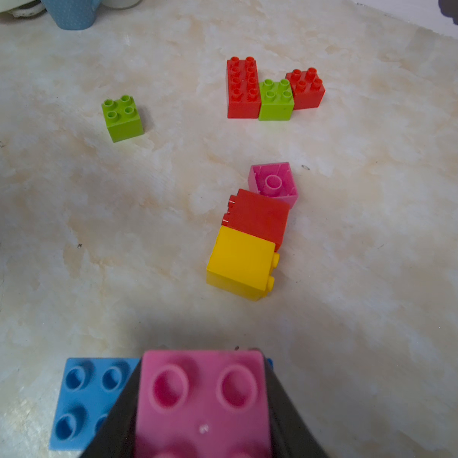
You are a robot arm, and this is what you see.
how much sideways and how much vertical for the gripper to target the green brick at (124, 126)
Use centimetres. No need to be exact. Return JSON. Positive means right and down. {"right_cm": -8, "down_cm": -5}
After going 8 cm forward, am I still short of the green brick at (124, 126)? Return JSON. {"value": true}
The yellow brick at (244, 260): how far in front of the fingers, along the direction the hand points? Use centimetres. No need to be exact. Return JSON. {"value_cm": 8}
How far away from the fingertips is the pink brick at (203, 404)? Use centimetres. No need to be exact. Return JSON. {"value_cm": 3}
